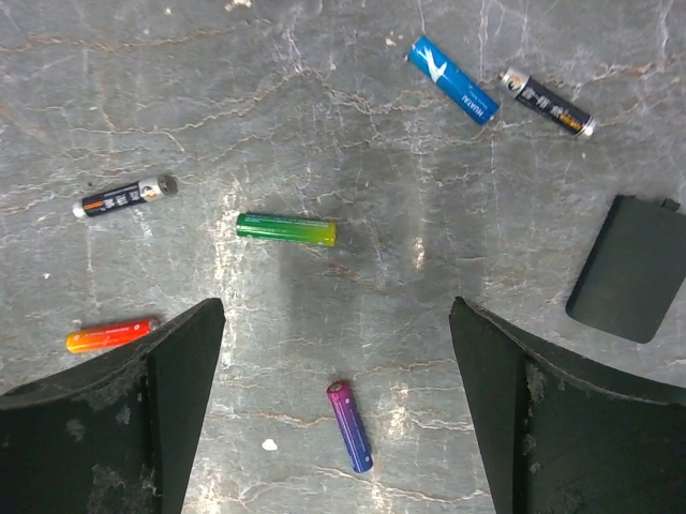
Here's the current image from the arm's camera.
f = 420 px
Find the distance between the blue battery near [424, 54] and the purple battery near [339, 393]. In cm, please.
about 14.7 cm
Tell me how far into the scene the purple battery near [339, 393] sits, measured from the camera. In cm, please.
about 19.0 cm
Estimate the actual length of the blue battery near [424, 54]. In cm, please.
about 4.1 cm
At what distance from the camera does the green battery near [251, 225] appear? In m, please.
about 0.179 m
